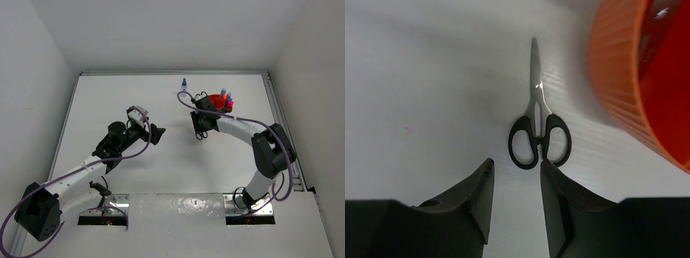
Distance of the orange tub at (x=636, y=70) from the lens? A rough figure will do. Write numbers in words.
ten centimetres
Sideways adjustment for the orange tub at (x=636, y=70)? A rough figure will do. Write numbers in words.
six centimetres to the right
